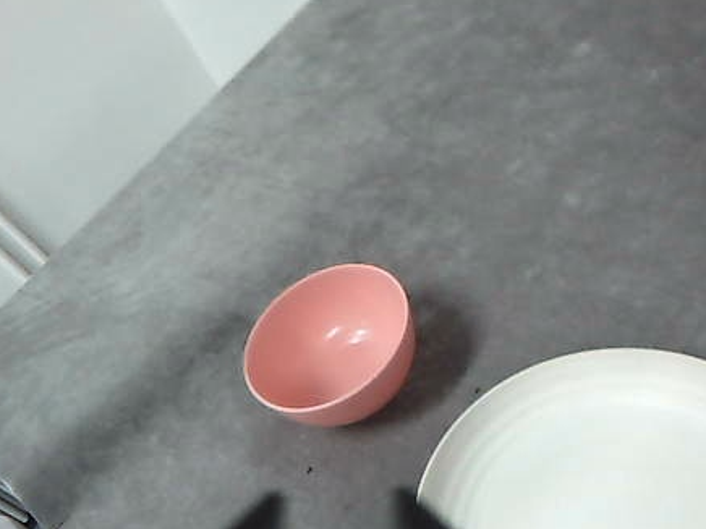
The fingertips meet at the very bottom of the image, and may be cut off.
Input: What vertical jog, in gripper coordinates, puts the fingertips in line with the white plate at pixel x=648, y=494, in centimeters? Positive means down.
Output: 13.8
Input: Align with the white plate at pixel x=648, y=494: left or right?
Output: right
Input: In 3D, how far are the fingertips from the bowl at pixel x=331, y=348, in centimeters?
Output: 41.1
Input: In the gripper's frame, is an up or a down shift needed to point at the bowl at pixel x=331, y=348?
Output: down
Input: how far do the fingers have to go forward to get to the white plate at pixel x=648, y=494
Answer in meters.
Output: 0.217
